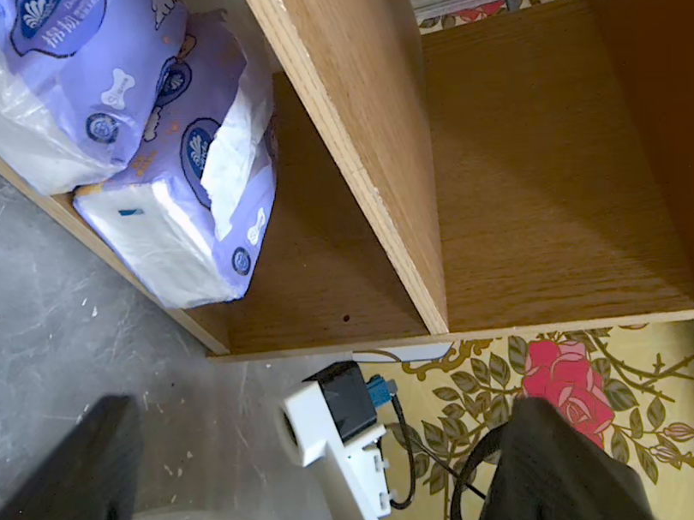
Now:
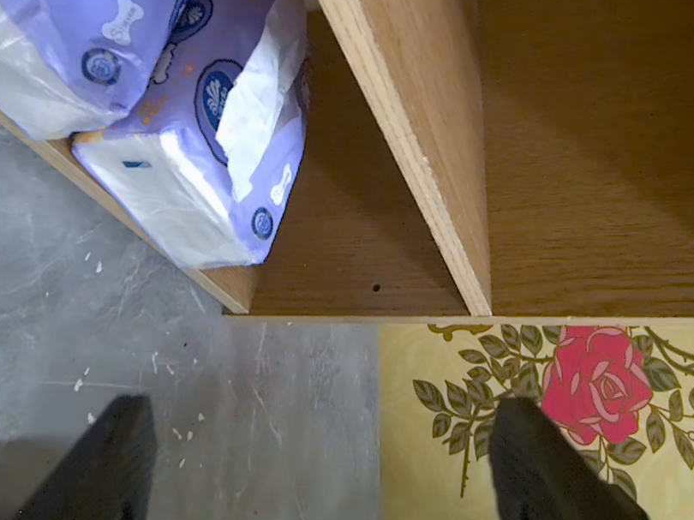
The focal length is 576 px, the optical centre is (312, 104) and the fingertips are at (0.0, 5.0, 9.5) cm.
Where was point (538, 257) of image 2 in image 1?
[486, 277]
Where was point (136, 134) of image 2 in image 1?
[131, 185]
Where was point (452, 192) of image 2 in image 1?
[403, 219]
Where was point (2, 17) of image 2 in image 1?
[25, 91]
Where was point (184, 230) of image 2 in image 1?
[172, 270]
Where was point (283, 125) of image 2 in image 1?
[256, 172]
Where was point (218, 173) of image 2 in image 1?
[202, 216]
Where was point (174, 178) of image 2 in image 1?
[164, 222]
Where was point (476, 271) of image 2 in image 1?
[431, 290]
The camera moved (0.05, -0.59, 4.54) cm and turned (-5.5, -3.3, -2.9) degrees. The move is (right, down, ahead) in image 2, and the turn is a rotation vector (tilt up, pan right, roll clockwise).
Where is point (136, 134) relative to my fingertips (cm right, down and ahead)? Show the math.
In image 1: (131, 185)
Lens distortion: small
With the camera's turn undone = (131, 185) rotated by (5.5, 3.3, 2.9) degrees = (166, 120)
Parallax in x = 166 − 136 = 30 px
Pixels from centre = 166 − 312 = -146 px
Depth = (focal length × move right − pixels from centre × move ahead) / parallax = (576 × 0.05 − (-146) × 4.54) / 30 = (28.8 − (-662.84)) / 30 = 691.64 / 30 = 23.1 cm
Right of the camera = (x − centre x) × depth / focal length = (136 − 312) × 23.1 / 576 = -7.1 cm
Down from the camera = (y − centre y) × depth / focal length = (134 − 104) × 23.1 / 576 = 1.2 cm
From the fingertips = (right, down, depth) − fingertips = (-7.1, 1.2, 23.1) − (0.0, 5.0, 9.5) = (-7.1, -3.8, 13.6) cm
Between the fingers? no
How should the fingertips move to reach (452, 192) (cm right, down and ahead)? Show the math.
In image 1: (403, 219)
Lens distortion: small, but non-square pixels can throw off triangulation
Depth ≈ 25.6 cm
Right of the camera ≈ 6.2 cm
Down from the camera ≈ 3.7 cm
From the fingertips = (right, down, depth) − fingertips = (6.2, 3.7, 25.6) − (0.0, 5.0, 9.5) = (6.2, -1.3, 16.1) cm
Between the fingers? no
